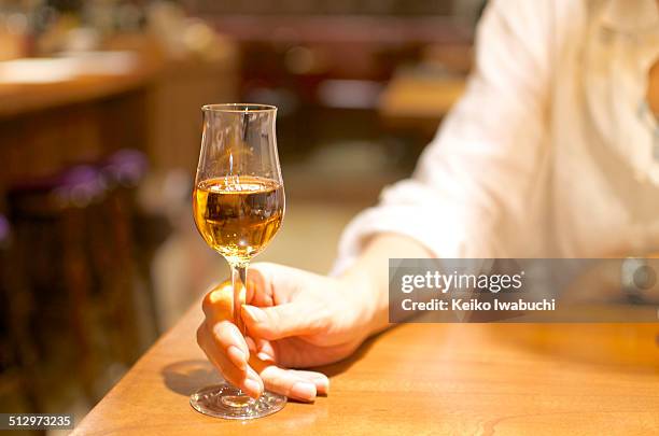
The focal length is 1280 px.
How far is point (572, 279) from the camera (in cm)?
101.9
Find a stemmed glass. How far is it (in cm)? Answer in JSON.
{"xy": [238, 220], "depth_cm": 70.6}
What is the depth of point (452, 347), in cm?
79.6
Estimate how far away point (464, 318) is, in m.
0.844
